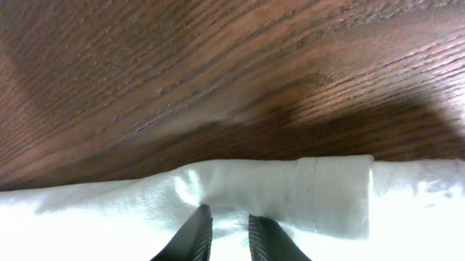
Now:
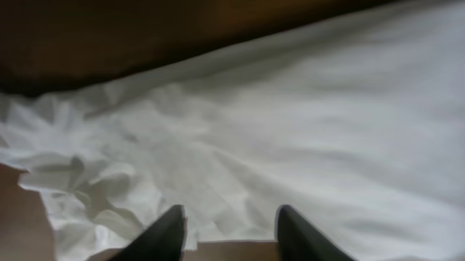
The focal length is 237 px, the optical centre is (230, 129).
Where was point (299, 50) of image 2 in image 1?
out of view
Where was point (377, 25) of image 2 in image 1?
out of view
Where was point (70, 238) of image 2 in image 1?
out of view
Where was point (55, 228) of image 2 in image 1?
out of view
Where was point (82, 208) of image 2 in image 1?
out of view
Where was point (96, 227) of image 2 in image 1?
out of view
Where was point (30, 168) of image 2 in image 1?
out of view
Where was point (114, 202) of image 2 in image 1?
out of view
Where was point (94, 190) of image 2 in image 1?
out of view
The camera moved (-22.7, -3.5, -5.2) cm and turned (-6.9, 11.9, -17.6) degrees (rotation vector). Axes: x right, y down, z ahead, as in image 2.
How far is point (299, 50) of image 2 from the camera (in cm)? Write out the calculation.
Match in image 1: out of view, so can't triangulate
Depth ≈ 15.7 cm
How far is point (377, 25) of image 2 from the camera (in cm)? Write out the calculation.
Match in image 1: out of view, so can't triangulate
Depth ≈ 13.9 cm
